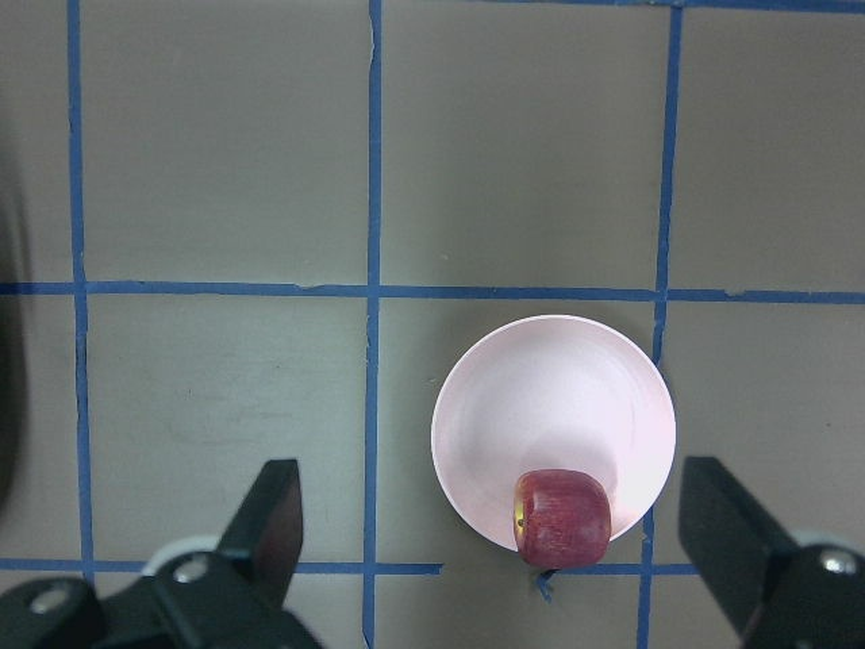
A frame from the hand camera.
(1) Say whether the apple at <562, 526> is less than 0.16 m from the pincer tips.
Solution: no
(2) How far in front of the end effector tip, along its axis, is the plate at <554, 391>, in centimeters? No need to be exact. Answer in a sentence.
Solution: Only counting the approach direction, the plate at <554, 391> is forward of the fingertip plane by 36 cm.
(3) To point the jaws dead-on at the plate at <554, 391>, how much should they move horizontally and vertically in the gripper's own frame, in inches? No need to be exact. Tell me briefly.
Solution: You'd move 3 in to the right and 4 in down.
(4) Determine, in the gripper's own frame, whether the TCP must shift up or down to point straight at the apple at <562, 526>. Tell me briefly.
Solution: It's down.
